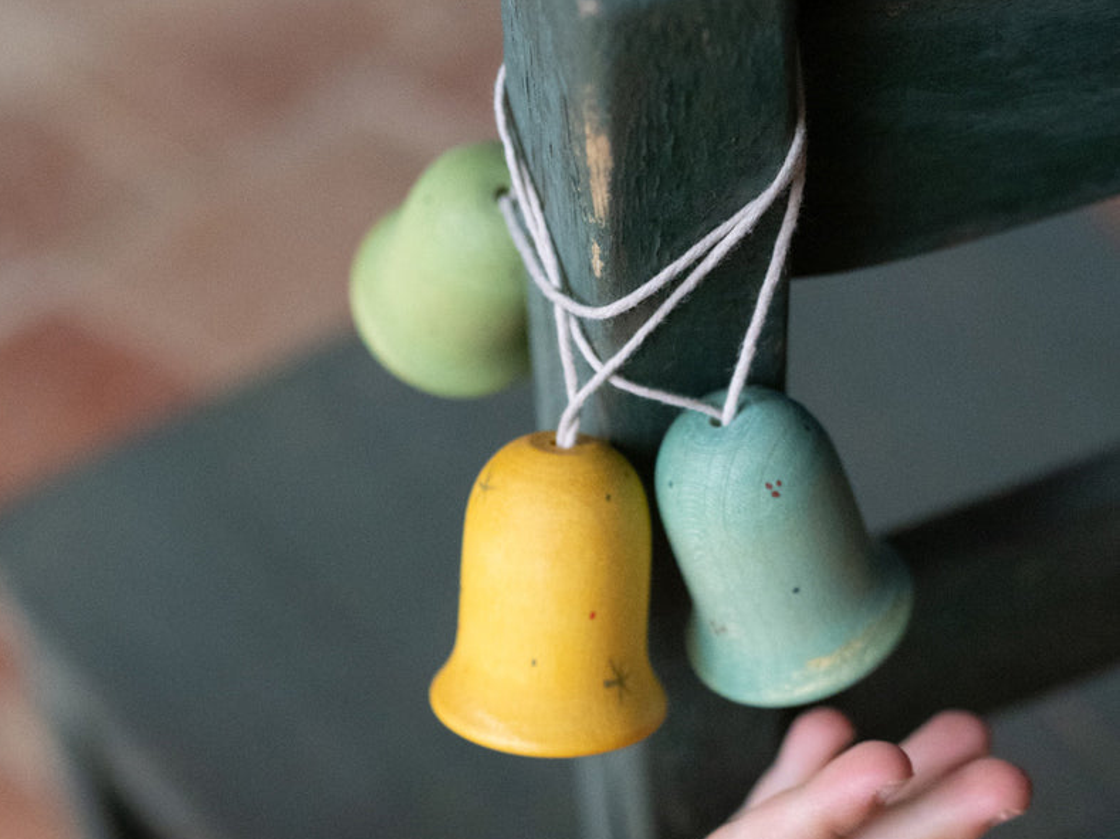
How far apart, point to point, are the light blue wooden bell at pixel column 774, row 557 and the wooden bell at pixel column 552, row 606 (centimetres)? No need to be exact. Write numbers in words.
four centimetres

